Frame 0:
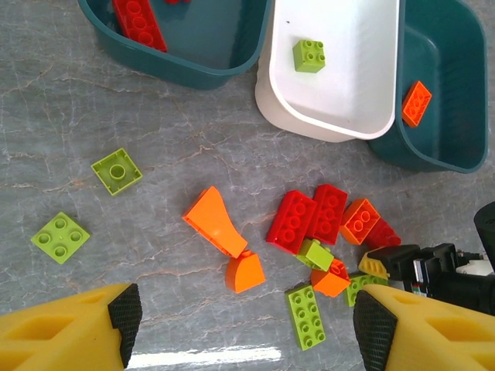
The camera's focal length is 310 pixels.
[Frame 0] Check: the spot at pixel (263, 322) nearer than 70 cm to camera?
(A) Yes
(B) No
(A) Yes

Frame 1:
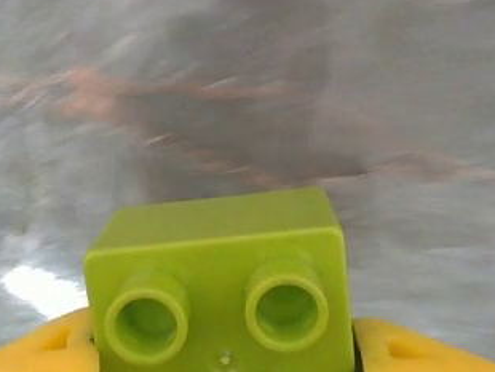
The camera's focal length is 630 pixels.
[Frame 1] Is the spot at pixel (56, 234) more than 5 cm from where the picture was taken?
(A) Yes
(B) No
(A) Yes

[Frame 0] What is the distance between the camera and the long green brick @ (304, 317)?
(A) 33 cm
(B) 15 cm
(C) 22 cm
(A) 33 cm

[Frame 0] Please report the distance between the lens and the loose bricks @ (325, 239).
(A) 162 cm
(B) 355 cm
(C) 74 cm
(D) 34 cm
(D) 34 cm

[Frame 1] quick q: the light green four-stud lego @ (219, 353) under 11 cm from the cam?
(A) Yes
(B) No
(A) Yes

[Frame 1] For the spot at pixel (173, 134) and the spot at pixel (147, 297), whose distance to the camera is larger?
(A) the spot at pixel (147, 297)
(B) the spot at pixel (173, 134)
(B) the spot at pixel (173, 134)

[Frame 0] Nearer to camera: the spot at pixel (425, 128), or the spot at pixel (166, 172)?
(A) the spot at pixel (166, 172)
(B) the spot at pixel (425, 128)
(A) the spot at pixel (166, 172)

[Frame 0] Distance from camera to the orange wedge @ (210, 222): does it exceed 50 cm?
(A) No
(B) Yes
(A) No

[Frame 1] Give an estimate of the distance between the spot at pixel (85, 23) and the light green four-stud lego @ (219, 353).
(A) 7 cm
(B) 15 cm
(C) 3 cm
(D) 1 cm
(A) 7 cm

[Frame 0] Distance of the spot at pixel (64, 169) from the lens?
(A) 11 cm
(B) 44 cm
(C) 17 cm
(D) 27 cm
(D) 27 cm

